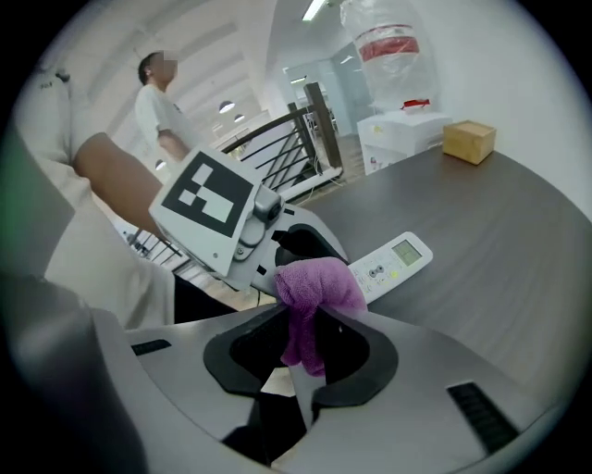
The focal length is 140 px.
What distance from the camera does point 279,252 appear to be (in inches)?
5.34

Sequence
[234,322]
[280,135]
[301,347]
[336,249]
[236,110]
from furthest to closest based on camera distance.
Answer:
1. [236,110]
2. [280,135]
3. [336,249]
4. [301,347]
5. [234,322]

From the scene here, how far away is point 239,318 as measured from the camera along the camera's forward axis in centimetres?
7.4

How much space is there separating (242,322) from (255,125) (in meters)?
5.290

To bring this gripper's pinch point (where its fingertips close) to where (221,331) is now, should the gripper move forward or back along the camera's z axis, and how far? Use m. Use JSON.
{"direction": "back", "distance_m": 0.049}

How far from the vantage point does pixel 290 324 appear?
0.101 m

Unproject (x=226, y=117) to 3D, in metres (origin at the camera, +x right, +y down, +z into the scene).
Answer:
(-2.384, -3.667, 3.288)

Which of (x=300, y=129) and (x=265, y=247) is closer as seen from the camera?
(x=265, y=247)

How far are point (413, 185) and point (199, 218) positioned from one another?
0.348 meters

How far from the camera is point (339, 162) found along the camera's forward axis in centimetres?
188.0

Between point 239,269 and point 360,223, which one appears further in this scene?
point 360,223

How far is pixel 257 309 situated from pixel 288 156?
2.180 meters

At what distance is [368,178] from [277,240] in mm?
287

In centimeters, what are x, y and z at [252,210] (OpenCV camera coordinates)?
(-4.0, -1.9, 11.0)

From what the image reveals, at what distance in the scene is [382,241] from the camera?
0.617 ft

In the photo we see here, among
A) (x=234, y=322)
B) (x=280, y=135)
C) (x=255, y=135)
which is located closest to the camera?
(x=234, y=322)

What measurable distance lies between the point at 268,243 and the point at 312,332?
87 millimetres

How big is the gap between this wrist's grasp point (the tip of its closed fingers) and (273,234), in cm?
6.8

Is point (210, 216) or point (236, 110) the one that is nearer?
point (210, 216)

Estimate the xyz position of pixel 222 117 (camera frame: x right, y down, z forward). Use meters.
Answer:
(-2.498, -3.664, 3.251)

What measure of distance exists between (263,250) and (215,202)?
58mm

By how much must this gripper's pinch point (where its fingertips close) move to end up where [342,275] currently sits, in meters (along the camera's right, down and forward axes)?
(0.042, -0.018, 0.006)

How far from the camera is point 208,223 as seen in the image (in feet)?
0.257

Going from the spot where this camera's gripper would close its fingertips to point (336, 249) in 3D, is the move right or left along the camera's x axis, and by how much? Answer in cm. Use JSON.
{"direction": "right", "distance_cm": 4.9}

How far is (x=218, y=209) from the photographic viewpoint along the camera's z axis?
0.277 ft

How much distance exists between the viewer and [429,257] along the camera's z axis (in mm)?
131

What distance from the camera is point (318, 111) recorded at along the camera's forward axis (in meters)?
1.371
